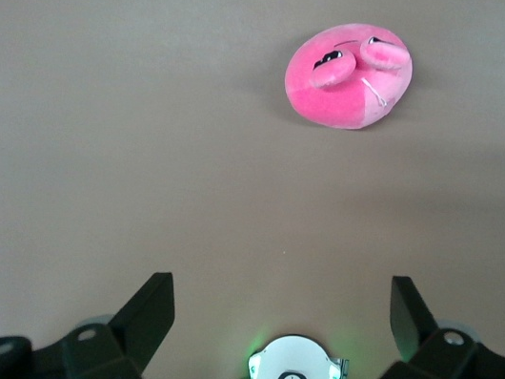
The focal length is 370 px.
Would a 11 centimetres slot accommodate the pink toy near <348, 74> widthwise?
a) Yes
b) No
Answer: b) No
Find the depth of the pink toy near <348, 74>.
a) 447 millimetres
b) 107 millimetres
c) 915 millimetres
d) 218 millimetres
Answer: a) 447 millimetres
